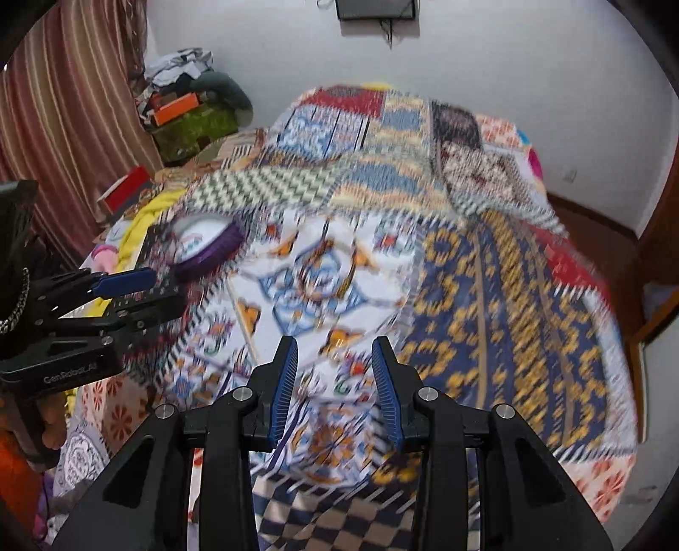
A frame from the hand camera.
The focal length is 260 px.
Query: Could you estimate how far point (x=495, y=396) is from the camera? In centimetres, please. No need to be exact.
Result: 12 cm.
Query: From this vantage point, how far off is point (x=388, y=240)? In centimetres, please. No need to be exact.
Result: 27 cm.
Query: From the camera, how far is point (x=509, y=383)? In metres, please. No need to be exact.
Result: 0.12 m.
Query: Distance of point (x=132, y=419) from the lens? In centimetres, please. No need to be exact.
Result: 17 cm.
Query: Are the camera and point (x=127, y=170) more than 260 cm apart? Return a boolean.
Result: False
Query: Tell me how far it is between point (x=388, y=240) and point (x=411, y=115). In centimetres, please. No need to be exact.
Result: 56 cm.
